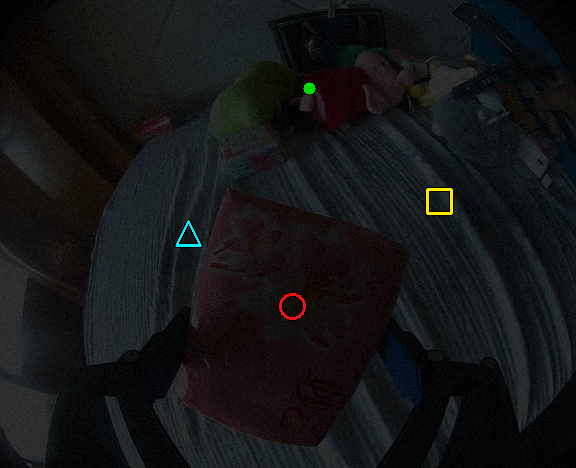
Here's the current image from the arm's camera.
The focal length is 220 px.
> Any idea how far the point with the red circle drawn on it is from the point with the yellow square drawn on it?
24.4cm
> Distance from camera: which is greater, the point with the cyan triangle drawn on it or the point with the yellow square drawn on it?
the point with the cyan triangle drawn on it
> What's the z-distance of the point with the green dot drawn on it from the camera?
27.6cm
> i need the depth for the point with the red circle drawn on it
8.4cm
